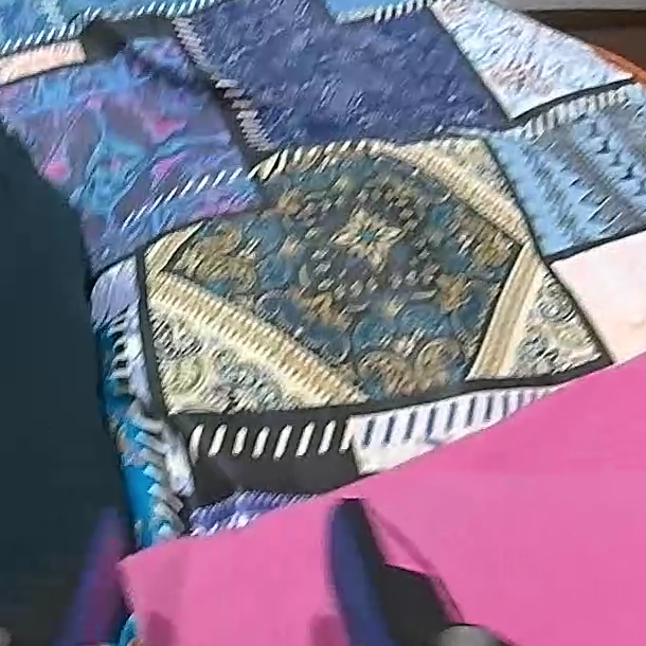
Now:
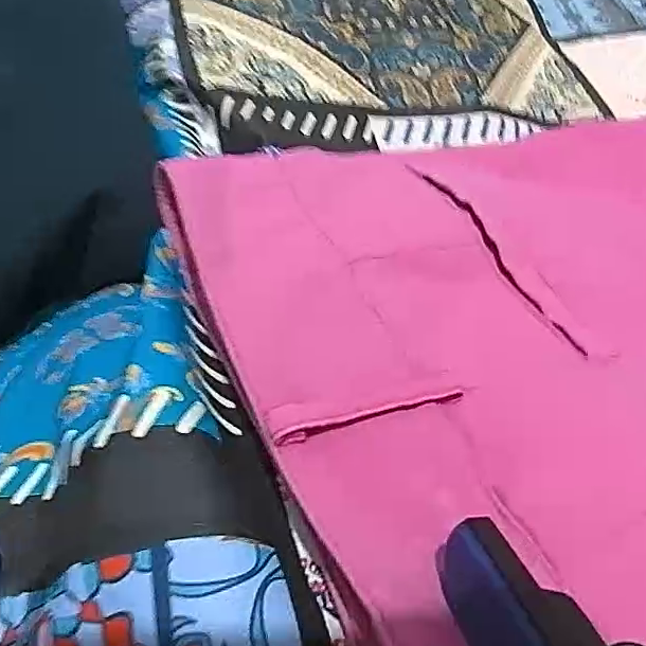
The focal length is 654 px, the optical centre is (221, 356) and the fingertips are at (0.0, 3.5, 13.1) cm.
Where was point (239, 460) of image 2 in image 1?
out of view
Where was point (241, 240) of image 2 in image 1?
out of view
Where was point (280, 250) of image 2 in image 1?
out of view
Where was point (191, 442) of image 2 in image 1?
out of view
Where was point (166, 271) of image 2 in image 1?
out of view
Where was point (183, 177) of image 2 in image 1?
[139, 578]
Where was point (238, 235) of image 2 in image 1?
out of view
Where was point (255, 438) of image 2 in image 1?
out of view
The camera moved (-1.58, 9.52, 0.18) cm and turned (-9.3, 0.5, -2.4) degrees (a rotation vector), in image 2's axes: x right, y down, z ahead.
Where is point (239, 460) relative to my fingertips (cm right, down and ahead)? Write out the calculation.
Match in image 1: out of view, so can't triangulate
Depth ≈ 15.2 cm
Right of the camera = (x - centre x) * depth / focal length = (239 - 221) * 15.2 / 654 = 0.4 cm
Down from the camera = (y - centre y) * depth / focal length = (460 - 356) * 15.2 / 654 = 2.4 cm
From the fingertips = (right, down, depth) - fingertips = (0.4, 2.4, 15.2) - (0.0, 3.5, 13.1) = (0.4, -1.1, 2.1) cm
Would the fingertips close on that exact spot? no
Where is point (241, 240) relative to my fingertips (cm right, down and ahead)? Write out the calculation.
Match in image 1: out of view, so can't triangulate
Depth ≈ 18.2 cm
Right of the camera = (x - centre x) * depth / focal length = (241 - 221) * 18.2 / 654 = 0.6 cm
Down from the camera = (y - centre y) * depth / focal length = (240 - 356) * 18.2 / 654 = -3.2 cm
From the fingertips = (right, down, depth) - fingertips = (0.6, -3.2, 18.2) - (0.0, 3.5, 13.1) = (0.6, -6.7, 5.1) cm
Would the fingertips close on that exact spot? no
